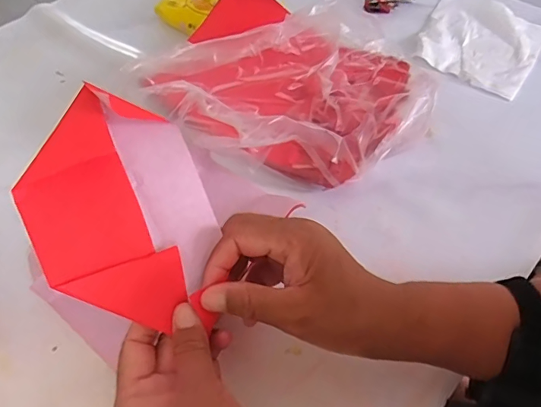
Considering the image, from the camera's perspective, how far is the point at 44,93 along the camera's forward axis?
0.513 metres

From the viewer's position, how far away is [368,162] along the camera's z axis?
41.8 cm

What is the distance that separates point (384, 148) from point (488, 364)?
0.207m

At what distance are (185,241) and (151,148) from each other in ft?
0.211

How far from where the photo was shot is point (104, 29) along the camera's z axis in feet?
1.943

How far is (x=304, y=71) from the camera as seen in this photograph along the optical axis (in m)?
0.424

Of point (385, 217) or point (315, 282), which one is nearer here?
point (315, 282)

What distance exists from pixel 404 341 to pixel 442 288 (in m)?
0.046

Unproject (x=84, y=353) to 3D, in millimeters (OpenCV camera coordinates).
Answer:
(-143, 115, 342)

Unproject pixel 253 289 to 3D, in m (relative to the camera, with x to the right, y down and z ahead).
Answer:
(-0.010, 0.051, 0.268)

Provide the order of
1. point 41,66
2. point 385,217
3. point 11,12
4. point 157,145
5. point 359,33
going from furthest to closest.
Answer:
1. point 11,12
2. point 41,66
3. point 359,33
4. point 385,217
5. point 157,145

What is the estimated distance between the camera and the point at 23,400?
0.323 metres

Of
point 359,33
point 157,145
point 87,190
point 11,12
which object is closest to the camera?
point 87,190

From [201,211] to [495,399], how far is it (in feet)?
0.726

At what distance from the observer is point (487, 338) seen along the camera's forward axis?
26.7 centimetres

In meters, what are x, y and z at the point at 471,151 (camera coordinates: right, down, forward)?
(0.198, -0.052, 0.440)

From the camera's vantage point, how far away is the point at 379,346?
267 millimetres

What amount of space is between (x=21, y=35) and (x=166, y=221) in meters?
0.443

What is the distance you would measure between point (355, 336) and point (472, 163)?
0.826 ft

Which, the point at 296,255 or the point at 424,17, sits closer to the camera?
the point at 296,255

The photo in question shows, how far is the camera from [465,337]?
0.267m

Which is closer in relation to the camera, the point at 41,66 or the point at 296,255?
the point at 296,255

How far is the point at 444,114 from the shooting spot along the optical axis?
1.511 ft
